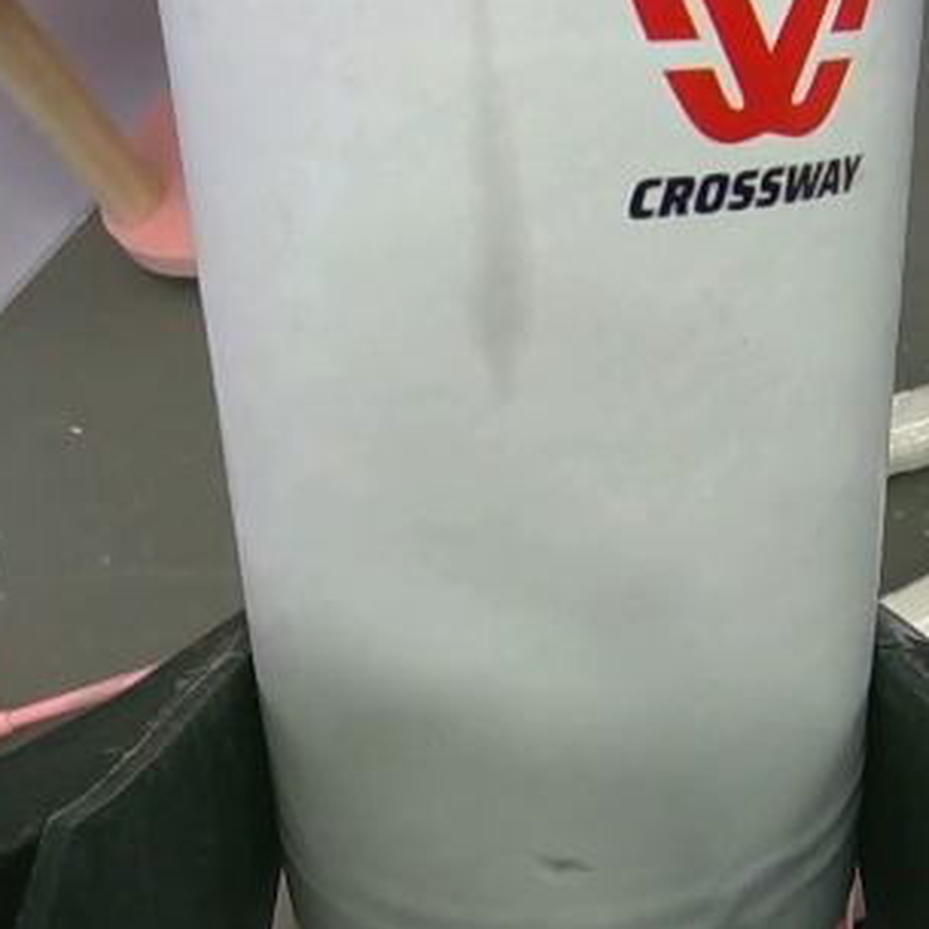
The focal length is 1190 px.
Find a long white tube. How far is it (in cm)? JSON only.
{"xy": [549, 327], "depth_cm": 8.4}
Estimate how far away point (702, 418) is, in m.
0.089
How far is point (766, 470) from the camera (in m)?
0.093
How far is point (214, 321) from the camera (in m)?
0.098
